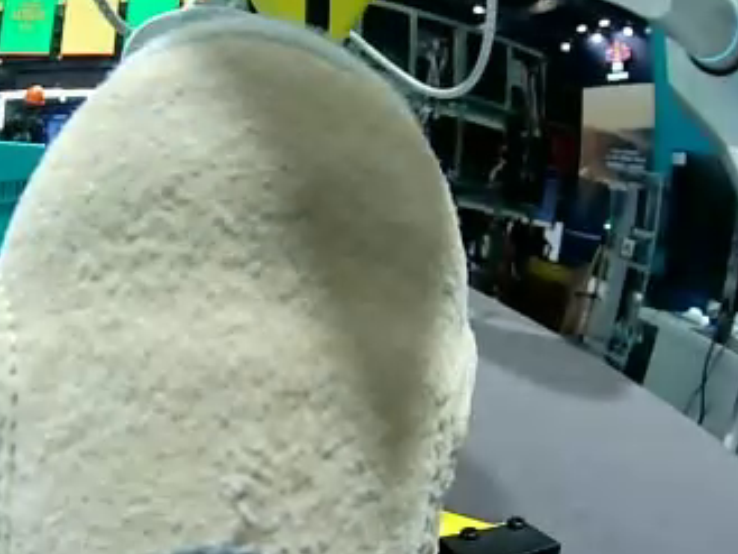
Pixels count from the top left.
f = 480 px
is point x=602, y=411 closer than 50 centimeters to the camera yes
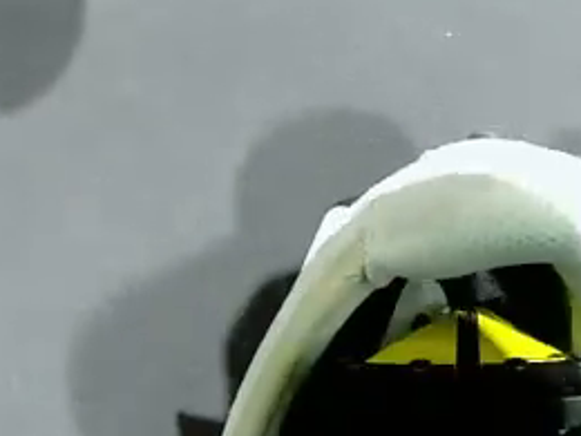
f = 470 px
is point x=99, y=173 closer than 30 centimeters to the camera yes
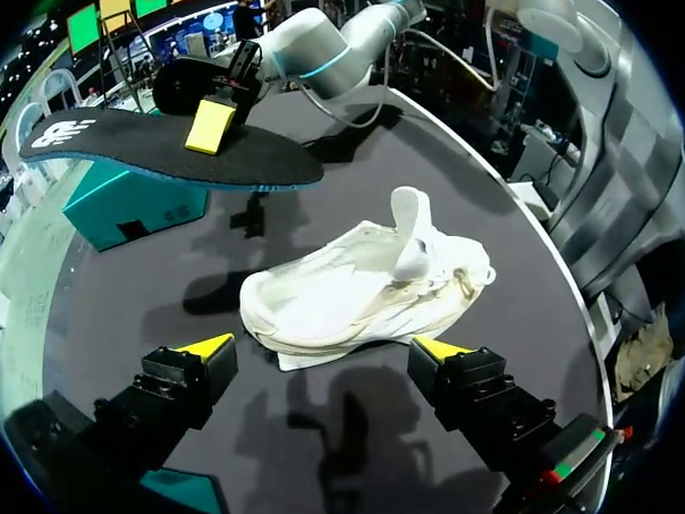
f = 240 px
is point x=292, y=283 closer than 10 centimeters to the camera no
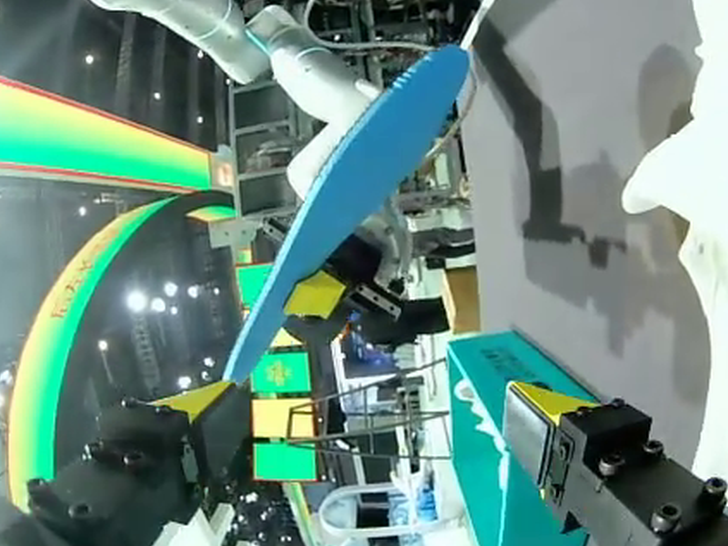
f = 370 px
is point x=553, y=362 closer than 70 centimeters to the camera yes
